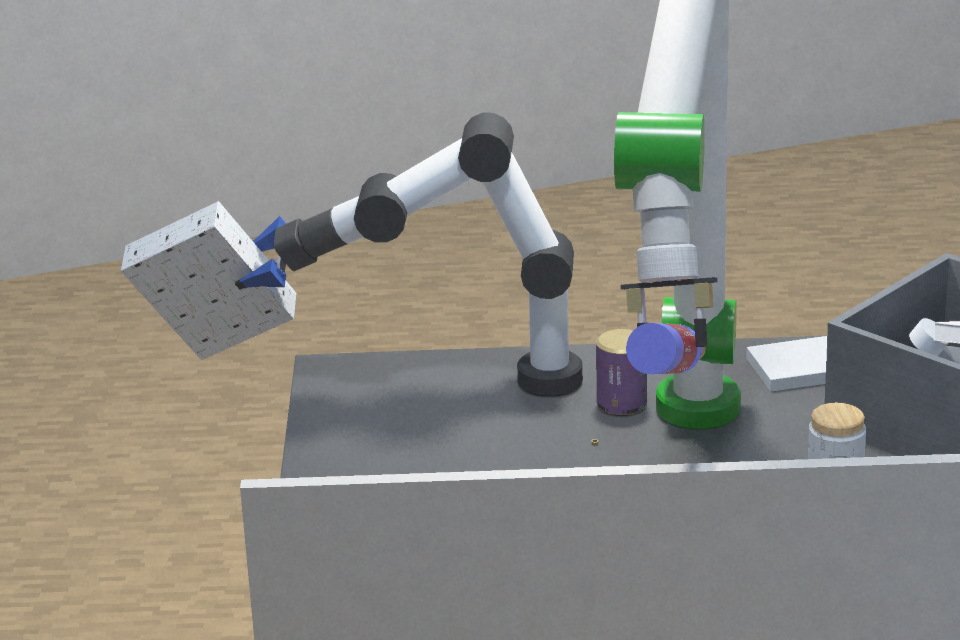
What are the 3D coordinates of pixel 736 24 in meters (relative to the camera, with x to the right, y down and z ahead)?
(0.664, -0.765, 5.898)

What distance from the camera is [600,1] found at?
5.741 m

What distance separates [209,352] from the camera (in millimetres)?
3472

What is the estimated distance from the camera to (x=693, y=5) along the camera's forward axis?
2.868m

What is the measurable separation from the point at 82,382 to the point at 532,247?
1.986 metres

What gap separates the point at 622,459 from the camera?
3.234 metres

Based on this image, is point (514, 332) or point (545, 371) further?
point (514, 332)

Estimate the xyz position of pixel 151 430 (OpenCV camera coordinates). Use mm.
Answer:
(-697, 234, 4836)

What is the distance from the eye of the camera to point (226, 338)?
3453mm

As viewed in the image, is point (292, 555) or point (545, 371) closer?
point (292, 555)

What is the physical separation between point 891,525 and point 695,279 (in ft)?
1.320

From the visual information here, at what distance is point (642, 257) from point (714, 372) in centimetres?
58.0

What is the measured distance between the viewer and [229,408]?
16.111 feet

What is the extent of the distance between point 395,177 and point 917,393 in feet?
2.630

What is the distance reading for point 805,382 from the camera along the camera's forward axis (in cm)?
340.3

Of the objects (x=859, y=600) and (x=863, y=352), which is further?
(x=863, y=352)

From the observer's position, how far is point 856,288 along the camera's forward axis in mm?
5330
